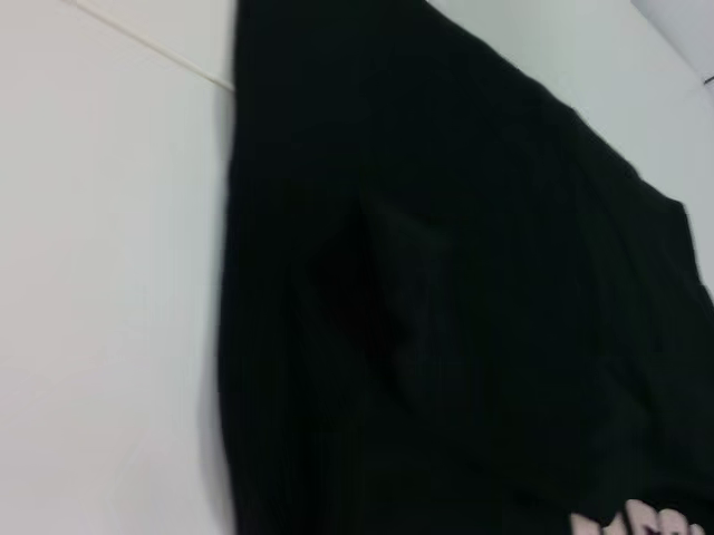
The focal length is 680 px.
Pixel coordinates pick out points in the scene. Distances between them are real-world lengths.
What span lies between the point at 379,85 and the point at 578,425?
8.79 inches

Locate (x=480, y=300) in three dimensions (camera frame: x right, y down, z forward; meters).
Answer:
(0.071, 0.016, 0.371)

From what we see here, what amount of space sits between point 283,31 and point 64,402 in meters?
0.226

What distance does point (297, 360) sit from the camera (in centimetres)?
26.3

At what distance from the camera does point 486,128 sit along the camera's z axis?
461 millimetres

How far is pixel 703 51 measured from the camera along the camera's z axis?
102.4cm

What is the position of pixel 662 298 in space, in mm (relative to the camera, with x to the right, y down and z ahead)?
(250, 22, 549)

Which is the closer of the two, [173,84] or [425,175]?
[173,84]

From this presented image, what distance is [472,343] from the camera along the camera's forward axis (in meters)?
0.349

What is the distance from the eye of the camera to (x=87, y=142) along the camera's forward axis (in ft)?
0.814

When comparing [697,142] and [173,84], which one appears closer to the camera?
[173,84]

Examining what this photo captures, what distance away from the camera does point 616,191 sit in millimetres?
576

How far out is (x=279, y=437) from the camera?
0.797 feet

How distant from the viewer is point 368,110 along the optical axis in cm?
37.3

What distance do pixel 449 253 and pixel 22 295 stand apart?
0.731ft

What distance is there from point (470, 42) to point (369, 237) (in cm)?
23.8

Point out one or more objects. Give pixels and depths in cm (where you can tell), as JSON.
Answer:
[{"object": "table", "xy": [112, 334], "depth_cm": 22.2}, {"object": "white letters", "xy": [642, 523]}, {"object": "shirt", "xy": [468, 289], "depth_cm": 36.9}]

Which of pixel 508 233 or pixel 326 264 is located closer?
pixel 326 264
